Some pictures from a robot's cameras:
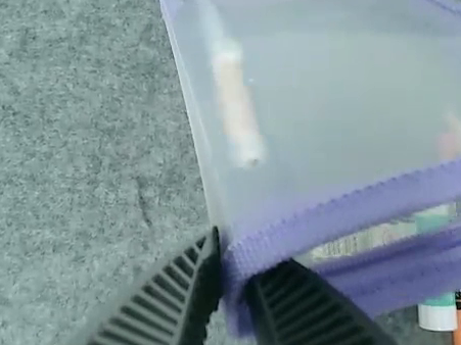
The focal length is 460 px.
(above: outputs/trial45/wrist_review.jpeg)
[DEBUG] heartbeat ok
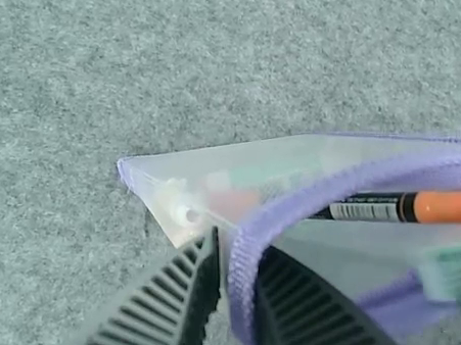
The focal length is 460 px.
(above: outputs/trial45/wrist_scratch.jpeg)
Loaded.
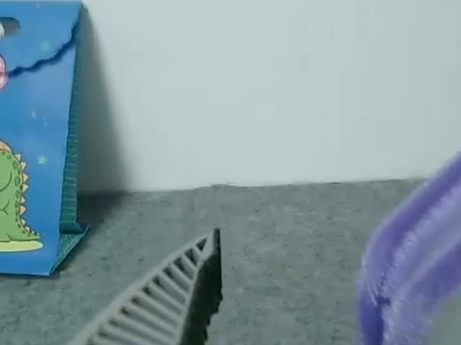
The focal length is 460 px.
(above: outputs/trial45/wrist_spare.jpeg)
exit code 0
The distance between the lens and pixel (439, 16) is 16.8 inches.
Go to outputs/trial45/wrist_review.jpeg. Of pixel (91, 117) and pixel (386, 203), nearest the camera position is pixel (386, 203).
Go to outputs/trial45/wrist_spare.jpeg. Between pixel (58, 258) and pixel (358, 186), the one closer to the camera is pixel (58, 258).
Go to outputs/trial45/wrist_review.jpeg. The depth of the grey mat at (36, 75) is 10.3 inches.
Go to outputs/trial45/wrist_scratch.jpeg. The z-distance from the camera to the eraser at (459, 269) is 4.7 inches.
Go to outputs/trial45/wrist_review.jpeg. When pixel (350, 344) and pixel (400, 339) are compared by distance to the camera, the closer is pixel (350, 344).
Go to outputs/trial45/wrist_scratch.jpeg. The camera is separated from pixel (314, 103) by 13.3 inches.
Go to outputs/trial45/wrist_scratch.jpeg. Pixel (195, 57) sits 12.8 inches from the camera.
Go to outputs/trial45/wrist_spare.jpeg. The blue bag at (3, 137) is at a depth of 16.9 inches.
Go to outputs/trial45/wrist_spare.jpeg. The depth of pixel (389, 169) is 19.9 inches.
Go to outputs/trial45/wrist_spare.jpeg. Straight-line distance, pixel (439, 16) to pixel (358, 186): 7.4 inches.
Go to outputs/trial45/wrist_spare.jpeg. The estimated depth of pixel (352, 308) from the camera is 13.8 inches.
